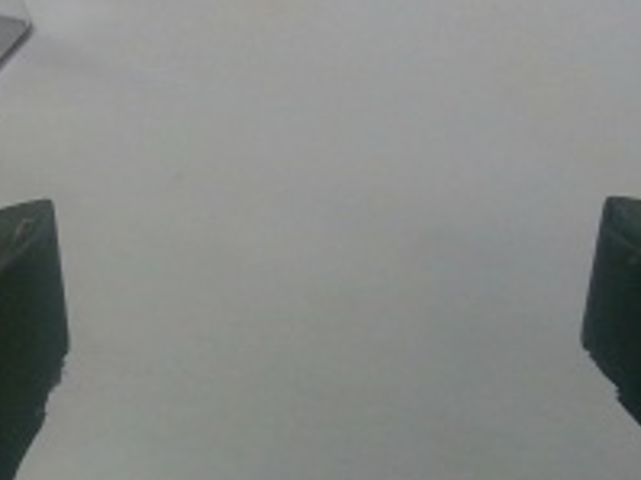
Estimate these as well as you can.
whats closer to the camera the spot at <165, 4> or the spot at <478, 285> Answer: the spot at <478, 285>
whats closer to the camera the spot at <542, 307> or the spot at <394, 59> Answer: the spot at <542, 307>
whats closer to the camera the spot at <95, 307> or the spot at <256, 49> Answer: the spot at <95, 307>
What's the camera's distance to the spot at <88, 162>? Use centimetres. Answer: 22.5 cm
